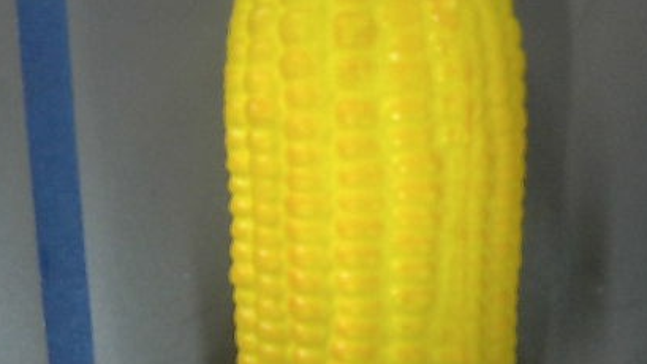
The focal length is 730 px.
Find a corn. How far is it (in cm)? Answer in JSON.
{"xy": [374, 68], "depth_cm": 10.9}
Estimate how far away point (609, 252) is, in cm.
15.6
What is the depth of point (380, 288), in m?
0.11
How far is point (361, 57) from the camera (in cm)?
10.8
